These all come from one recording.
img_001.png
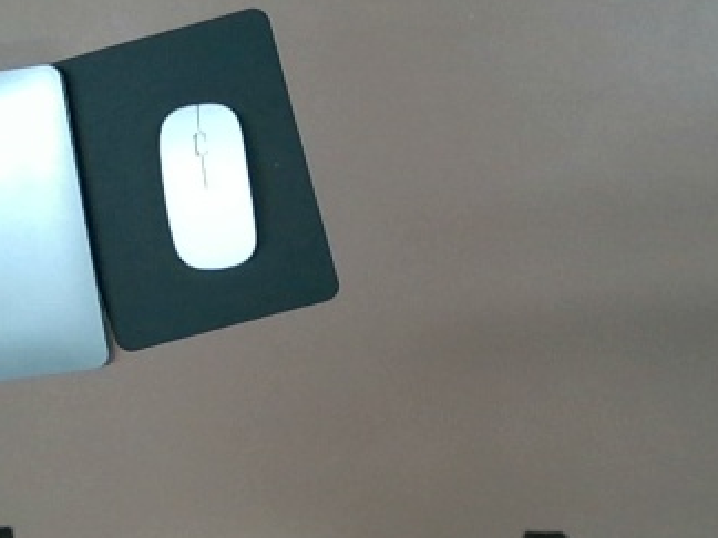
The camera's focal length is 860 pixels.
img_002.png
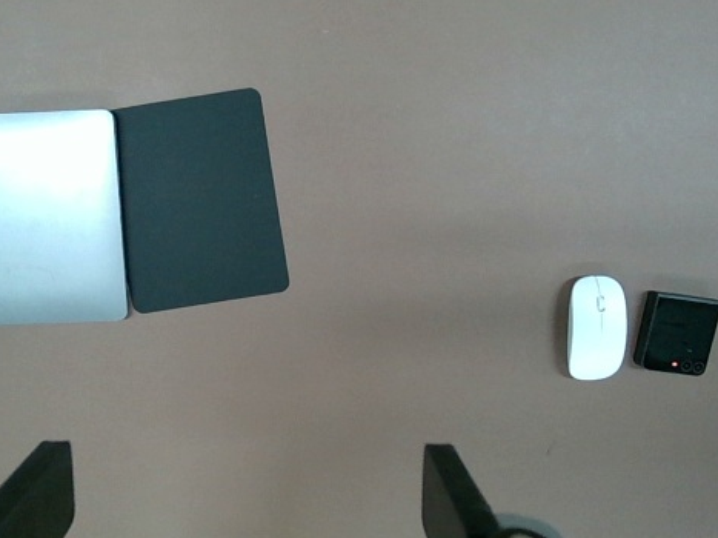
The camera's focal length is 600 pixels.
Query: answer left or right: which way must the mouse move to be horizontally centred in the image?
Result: Left
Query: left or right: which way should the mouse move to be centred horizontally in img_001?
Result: Right
